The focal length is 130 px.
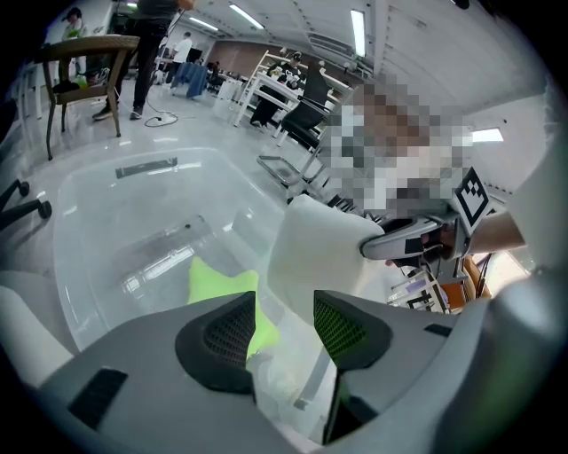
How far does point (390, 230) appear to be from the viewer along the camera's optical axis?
0.622 feet

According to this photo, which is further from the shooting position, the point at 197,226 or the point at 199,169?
the point at 197,226

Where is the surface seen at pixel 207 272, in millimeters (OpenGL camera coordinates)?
(-221, -128, -325)

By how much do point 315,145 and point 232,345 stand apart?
1.102 metres

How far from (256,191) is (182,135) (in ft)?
3.853

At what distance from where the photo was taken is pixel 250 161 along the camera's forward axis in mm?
1135

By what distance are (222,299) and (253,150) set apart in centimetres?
159.5

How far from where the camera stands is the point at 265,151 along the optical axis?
1.532 m

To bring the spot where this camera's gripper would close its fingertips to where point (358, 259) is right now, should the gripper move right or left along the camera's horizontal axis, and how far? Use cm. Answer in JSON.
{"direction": "right", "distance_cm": 8.8}

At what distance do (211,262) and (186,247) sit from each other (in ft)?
0.355

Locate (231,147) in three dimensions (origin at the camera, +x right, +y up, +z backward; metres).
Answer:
(-0.546, 0.756, -1.129)

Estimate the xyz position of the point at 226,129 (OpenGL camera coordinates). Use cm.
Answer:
(-77.8, 123.6, -140.2)

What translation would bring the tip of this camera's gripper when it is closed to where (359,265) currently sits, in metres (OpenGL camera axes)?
(0.091, -0.001, -0.059)

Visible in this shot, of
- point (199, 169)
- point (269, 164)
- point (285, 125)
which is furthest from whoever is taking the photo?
point (269, 164)

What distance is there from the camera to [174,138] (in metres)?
0.764

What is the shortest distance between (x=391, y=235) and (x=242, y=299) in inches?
6.47

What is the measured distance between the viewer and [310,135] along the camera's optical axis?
89.7 centimetres

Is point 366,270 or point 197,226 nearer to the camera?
point 366,270

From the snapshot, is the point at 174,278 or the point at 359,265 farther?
the point at 174,278

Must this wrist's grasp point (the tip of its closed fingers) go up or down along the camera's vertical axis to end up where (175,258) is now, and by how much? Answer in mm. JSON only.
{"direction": "down", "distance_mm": 58}

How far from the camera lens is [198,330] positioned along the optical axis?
43 millimetres

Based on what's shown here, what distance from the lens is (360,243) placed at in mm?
168

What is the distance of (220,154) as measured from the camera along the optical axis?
0.369 m

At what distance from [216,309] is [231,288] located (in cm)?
30.7

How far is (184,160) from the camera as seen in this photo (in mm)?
316

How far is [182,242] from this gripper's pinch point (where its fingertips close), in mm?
504

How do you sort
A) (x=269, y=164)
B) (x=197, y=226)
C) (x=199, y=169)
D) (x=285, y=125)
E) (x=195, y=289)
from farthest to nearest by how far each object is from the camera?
(x=269, y=164)
(x=285, y=125)
(x=197, y=226)
(x=199, y=169)
(x=195, y=289)
